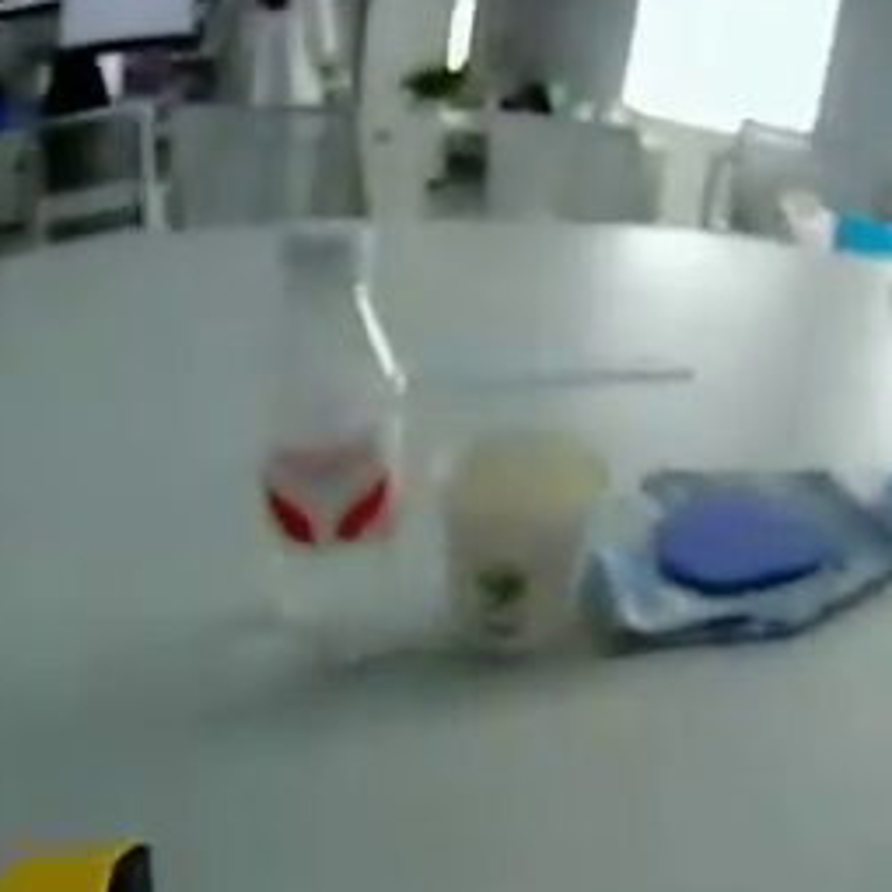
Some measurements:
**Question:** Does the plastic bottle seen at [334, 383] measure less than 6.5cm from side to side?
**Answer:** yes

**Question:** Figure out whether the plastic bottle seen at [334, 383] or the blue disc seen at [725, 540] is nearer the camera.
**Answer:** the plastic bottle

